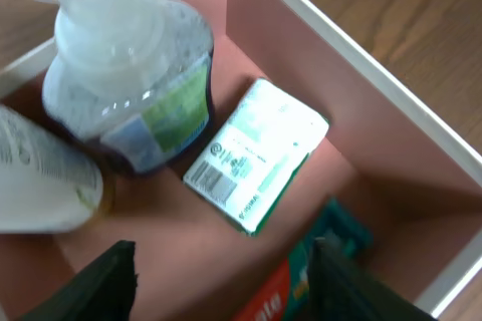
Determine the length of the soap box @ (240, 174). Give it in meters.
~0.083 meters
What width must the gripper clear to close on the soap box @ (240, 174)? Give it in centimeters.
~5.1 centimeters
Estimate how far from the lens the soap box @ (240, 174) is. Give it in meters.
~0.194 meters
